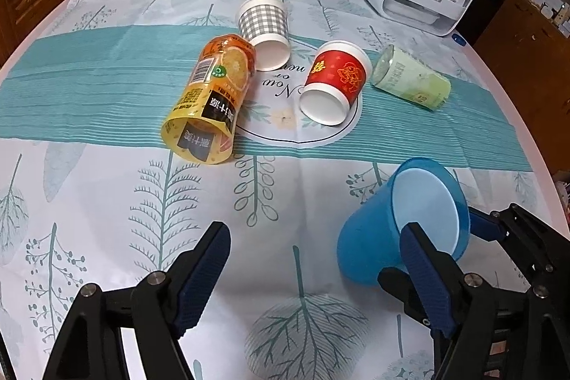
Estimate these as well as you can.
* **viewer distance to the blue cup at pixel column 373, row 235 (centimetres):** 14.6
* **further back: the grey checked paper cup at pixel column 265, row 25 or the orange juice cup at pixel column 212, row 99:** grey checked paper cup
* **the green cup at pixel column 411, row 78 depth (centimetres):** 31.2
* **gripper opening for the red paper cup at pixel column 335, row 82 (centimetres):** 5.8
* **the orange juice cup at pixel column 212, row 99–the green cup at pixel column 411, row 78 distance (centimetres):** 24.8
